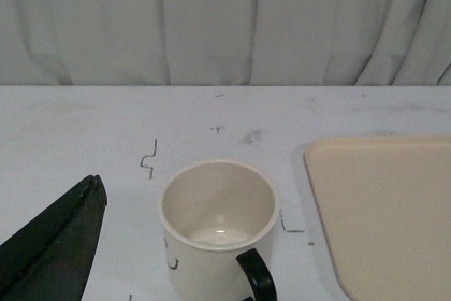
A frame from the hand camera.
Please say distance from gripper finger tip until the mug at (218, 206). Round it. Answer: It measures 30 centimetres.
